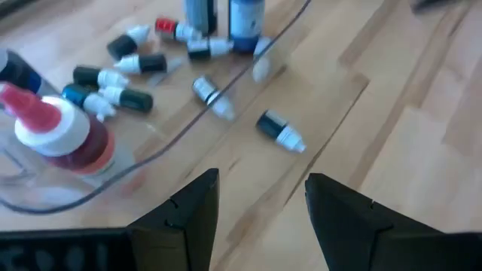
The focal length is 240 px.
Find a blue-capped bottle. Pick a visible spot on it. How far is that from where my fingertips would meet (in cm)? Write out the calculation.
Where the fingertips would meet: at (265, 180), depth ≈ 11.0 cm
Blue-capped bottle: at (243, 28), depth ≈ 23.4 cm
Ahead = object depth − fingertip depth = 23.4 − 11.0 = 12.4 cm
Right of the fingertips ≈ -1.0 cm
Down from the fingertips ≈ -12.4 cm
Straight-line distance = √(ahead² + right² + down²) = √(12.4² + (-1.0)² + (-12.4)²) = 17.6 cm
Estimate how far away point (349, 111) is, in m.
0.245
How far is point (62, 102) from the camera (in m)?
0.120
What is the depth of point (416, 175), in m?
0.221
